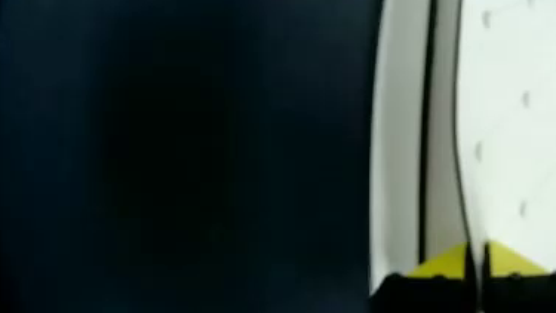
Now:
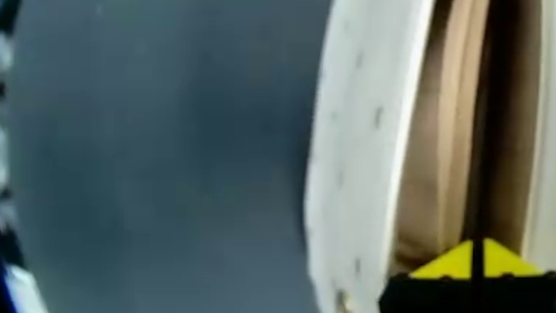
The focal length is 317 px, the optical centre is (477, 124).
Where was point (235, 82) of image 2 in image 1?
[293, 18]
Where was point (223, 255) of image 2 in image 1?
[260, 280]
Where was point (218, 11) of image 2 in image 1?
out of view
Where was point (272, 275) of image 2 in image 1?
[336, 301]
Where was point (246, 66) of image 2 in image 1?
[312, 0]
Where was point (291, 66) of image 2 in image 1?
[369, 10]
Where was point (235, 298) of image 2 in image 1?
out of view
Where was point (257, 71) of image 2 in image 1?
[325, 9]
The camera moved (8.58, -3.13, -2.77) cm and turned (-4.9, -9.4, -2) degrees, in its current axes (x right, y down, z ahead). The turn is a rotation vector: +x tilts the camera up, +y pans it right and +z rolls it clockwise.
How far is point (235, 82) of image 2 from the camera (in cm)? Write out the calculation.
Same point in image 1: (293, 18)
Lens distortion: too large to triangulate
Depth by eye ≈ 14.4 cm
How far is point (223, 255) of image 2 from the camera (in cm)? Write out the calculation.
Same point in image 1: (260, 280)
Lens distortion: too large to triangulate
Depth by eye ≈ 13.3 cm
